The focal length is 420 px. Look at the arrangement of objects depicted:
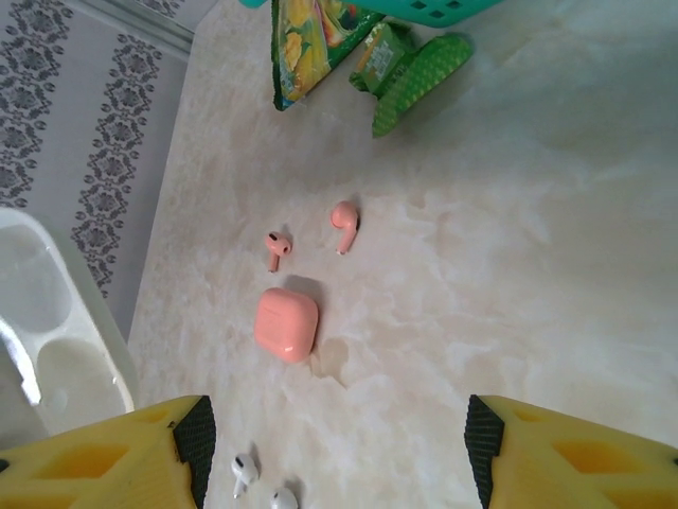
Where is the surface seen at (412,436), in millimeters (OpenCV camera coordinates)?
(35, 84, 197)

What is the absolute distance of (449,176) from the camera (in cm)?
20.9

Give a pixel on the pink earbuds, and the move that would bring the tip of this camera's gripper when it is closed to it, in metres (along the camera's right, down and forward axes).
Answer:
(278, 247), offset (-0.046, -0.044, 0.220)

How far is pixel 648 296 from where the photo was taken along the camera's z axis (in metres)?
0.135

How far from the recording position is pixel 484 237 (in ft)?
0.612

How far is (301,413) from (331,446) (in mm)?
35

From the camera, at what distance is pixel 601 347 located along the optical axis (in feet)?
0.467

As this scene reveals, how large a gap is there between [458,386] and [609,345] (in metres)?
0.064

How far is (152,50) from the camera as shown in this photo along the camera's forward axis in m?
0.706

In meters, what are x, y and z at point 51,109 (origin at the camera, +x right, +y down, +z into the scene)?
(-0.439, -0.227, 0.628)

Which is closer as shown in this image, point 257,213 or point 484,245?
point 484,245

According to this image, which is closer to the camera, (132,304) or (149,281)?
(149,281)

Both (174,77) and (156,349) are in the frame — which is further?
(174,77)

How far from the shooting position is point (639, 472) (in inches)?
2.37

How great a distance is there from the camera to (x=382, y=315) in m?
0.228

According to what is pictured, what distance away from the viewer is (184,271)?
19.82 inches

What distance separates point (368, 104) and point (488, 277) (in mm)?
151

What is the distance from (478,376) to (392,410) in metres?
0.053

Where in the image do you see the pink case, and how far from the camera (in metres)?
[287,323], 0.264 metres
